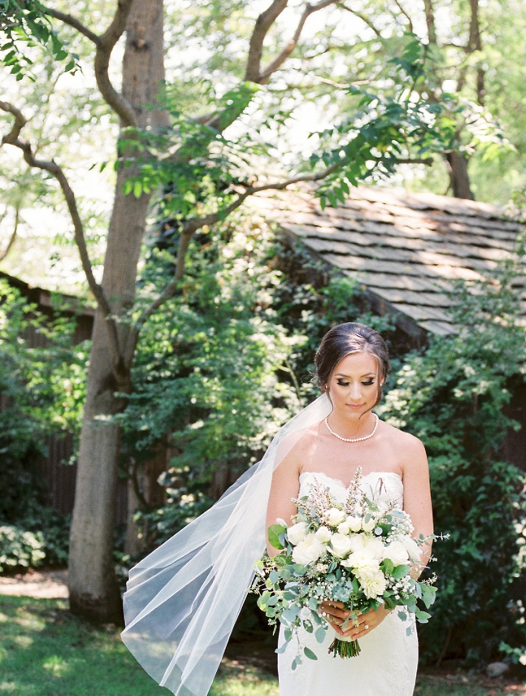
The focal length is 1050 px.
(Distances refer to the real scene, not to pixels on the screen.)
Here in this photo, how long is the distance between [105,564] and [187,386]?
2505 mm

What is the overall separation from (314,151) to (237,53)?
1088cm

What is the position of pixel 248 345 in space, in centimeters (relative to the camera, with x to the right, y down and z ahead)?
(-11, -2, 847)

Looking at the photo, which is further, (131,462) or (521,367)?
(131,462)

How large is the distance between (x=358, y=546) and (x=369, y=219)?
7.57 metres

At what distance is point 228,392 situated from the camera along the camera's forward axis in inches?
325

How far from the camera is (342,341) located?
4.34 meters

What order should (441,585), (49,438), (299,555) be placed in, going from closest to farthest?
(299,555) → (441,585) → (49,438)

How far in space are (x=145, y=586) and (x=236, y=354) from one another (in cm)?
360

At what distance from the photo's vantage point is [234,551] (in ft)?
15.5

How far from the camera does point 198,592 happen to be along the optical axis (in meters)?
4.86

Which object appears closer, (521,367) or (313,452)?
(313,452)

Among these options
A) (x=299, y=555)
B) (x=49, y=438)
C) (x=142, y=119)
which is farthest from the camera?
(x=49, y=438)

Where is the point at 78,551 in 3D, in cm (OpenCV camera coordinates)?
(-177, 196, 1010)

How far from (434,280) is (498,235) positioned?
2253 mm

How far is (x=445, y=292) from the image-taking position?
9.10 metres

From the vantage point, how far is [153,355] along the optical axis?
10145 mm

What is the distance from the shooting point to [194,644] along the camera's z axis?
462cm

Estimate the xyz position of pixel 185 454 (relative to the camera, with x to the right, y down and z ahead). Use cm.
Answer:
(-65, 90, 885)

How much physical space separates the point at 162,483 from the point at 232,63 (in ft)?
33.6

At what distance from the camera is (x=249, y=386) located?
8.23 meters

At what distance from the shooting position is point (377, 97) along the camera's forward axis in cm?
774
